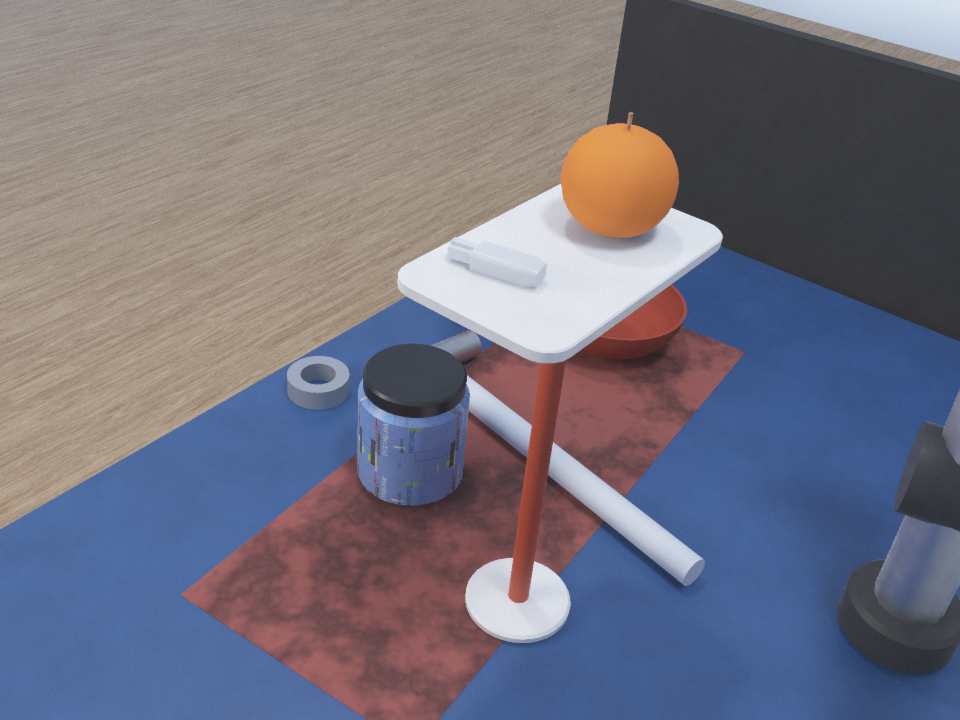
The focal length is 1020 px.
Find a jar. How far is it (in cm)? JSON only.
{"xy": [412, 424], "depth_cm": 77.0}
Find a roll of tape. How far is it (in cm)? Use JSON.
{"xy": [319, 392], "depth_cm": 90.6}
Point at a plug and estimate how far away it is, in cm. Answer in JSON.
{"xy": [499, 262], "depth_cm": 54.0}
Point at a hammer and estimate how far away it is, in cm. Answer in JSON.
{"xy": [578, 475], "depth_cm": 83.5}
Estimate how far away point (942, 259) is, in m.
1.116
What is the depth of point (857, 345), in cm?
107.4
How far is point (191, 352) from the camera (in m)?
2.410
